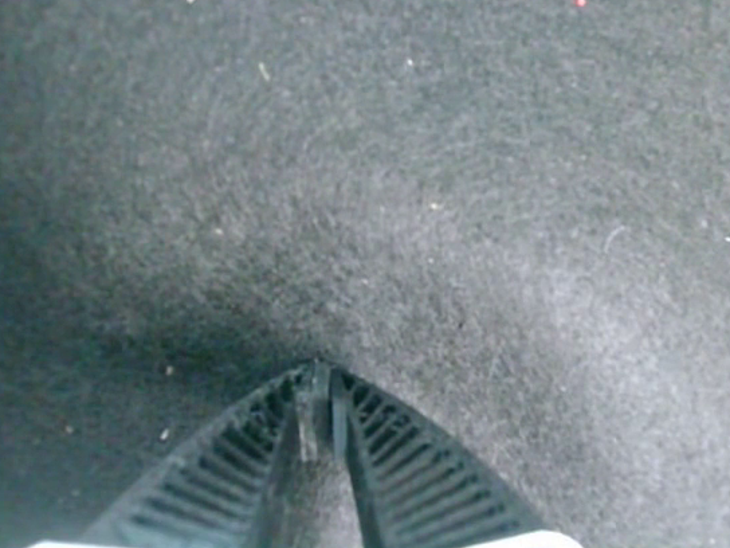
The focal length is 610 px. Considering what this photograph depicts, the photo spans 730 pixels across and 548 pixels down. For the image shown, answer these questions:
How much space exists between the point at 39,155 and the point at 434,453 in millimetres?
97

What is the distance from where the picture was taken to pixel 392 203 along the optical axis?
0.437 feet

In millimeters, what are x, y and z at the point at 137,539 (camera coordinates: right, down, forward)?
(-34, 40, 91)

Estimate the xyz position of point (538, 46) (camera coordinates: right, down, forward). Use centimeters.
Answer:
(3.7, -4.9, 13.3)

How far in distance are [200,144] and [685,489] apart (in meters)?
0.136

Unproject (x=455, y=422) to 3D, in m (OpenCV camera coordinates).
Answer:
(0.021, 0.034, 0.142)

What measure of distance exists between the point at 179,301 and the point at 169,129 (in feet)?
0.118

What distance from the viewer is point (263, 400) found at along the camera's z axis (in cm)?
12.3

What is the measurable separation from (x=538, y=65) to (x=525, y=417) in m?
0.079

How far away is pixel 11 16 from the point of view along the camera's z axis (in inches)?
4.59

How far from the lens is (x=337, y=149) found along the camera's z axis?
131 mm

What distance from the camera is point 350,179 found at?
13.2 cm

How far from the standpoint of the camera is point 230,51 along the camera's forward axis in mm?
125

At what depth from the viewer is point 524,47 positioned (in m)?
0.132

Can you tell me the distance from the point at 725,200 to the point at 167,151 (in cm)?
12.4

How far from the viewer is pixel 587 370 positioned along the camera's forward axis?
0.143m

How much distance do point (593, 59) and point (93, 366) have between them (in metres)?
0.126

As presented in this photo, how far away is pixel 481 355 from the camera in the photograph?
14.0cm
